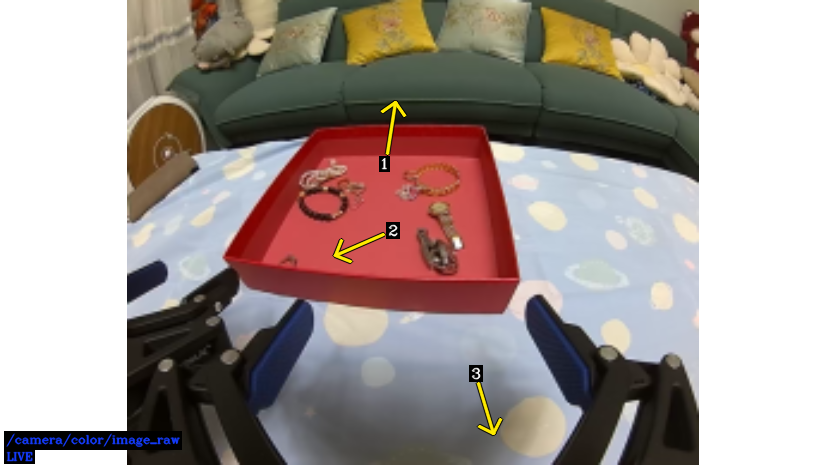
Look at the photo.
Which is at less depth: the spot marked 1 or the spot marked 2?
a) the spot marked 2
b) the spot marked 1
a

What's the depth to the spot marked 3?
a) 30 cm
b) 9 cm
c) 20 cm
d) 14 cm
d

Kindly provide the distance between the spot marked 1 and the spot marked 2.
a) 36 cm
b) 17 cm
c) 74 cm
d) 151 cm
c

